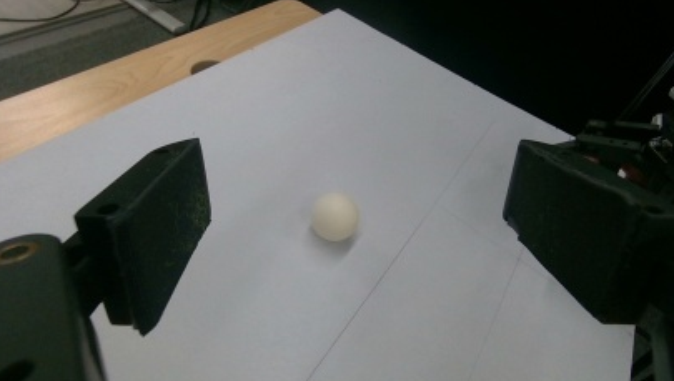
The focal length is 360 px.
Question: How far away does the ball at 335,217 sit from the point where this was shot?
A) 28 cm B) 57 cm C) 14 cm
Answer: A)

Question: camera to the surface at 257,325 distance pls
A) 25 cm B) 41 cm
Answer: A)

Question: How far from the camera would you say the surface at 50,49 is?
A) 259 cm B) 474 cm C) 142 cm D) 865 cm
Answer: C)

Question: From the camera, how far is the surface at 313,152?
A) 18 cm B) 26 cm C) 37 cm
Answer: C)

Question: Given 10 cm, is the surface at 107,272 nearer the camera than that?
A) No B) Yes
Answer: B)

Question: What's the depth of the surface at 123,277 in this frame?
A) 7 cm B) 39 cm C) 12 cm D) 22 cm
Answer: A)

